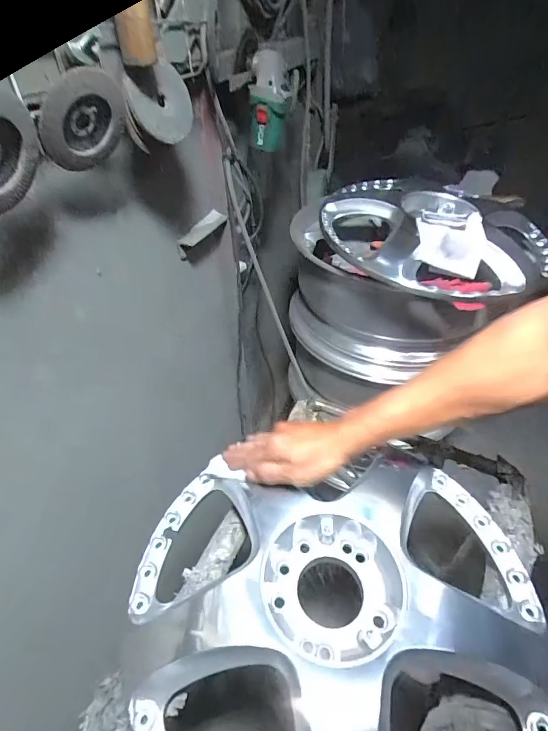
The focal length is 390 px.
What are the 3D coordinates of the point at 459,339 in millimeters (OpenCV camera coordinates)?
(358, -51, 759)

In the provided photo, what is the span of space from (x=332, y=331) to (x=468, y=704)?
61.0 cm

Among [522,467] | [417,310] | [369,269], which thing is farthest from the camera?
[522,467]

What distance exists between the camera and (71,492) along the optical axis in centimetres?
76.2

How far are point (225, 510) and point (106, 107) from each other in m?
0.478

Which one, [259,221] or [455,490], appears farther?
[259,221]

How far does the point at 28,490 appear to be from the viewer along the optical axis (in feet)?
2.393

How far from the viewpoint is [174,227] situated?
627 millimetres

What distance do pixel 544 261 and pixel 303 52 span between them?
64.2 cm

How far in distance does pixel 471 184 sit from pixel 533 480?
3.345ft

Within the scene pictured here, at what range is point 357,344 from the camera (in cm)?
81.2

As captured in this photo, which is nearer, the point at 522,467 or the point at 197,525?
the point at 197,525

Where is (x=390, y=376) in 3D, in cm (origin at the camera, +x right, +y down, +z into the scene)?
(23.9, 2.2, 80.9)

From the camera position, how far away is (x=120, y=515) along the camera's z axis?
0.797 meters

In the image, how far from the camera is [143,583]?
0.446m

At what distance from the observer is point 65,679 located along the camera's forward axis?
26.00 inches

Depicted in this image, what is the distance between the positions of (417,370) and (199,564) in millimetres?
548

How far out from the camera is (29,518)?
2.388 feet

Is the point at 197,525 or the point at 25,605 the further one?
the point at 25,605

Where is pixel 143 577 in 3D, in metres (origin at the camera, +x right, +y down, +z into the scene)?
(-0.150, 0.244, 0.451)

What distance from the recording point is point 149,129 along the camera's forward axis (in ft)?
1.421

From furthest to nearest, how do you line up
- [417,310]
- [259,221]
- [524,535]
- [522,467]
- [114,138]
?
[522,467], [259,221], [417,310], [524,535], [114,138]

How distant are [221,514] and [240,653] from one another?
0.575 feet
